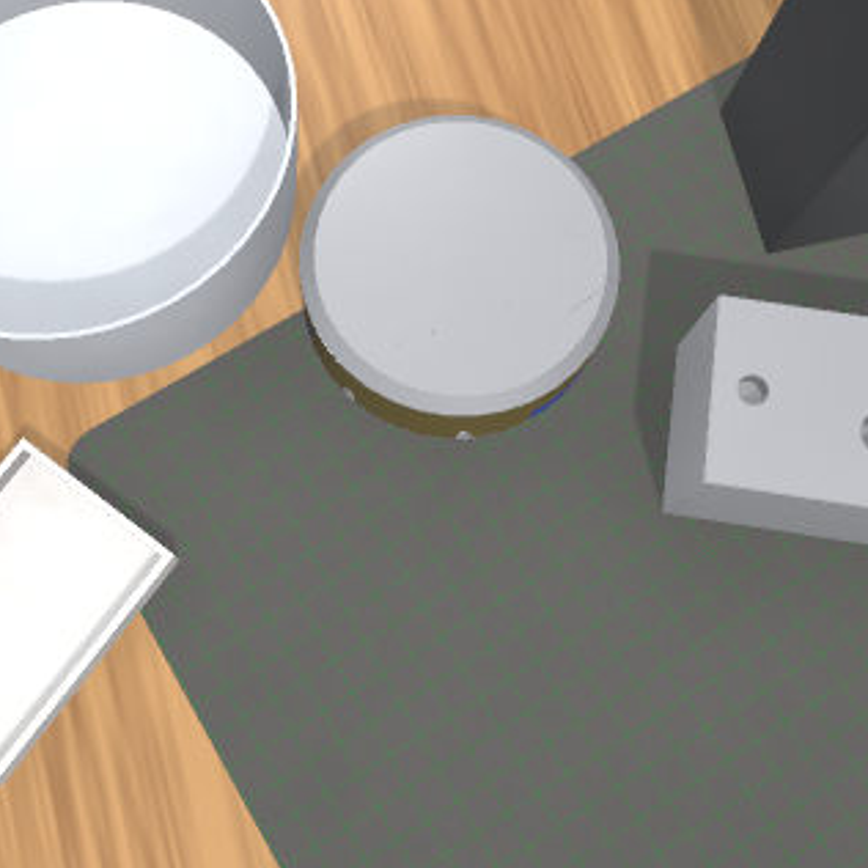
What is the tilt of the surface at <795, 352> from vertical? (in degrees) 90
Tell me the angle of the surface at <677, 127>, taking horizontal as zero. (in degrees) 0
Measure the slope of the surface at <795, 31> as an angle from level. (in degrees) 90
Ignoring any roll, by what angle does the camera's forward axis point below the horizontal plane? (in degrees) 77
